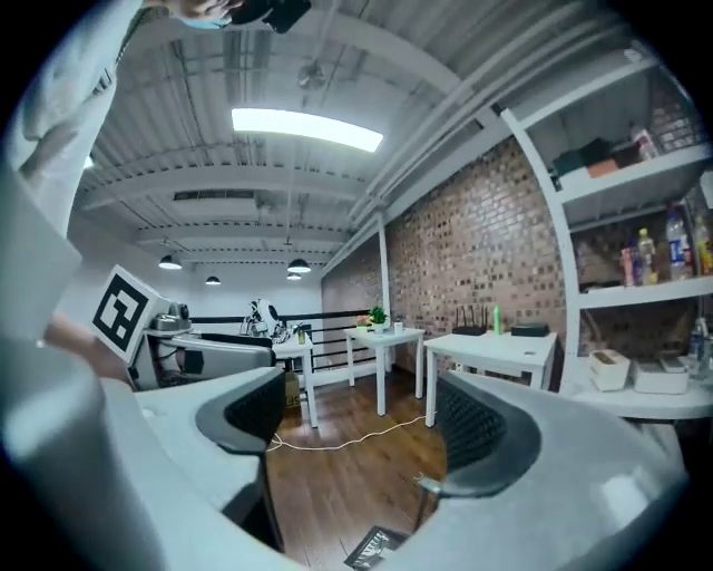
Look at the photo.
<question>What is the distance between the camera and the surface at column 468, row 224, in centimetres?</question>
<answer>It's 140.2 cm away.</answer>
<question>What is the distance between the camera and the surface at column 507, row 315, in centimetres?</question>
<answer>It's 109.8 cm away.</answer>
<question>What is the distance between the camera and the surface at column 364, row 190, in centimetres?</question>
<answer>It's 241.5 cm away.</answer>
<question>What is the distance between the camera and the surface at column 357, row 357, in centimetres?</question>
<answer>It's 321.5 cm away.</answer>
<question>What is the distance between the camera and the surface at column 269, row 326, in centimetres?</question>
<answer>It's 143.8 cm away.</answer>
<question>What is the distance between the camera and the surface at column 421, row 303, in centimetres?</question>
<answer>It's 202.5 cm away.</answer>
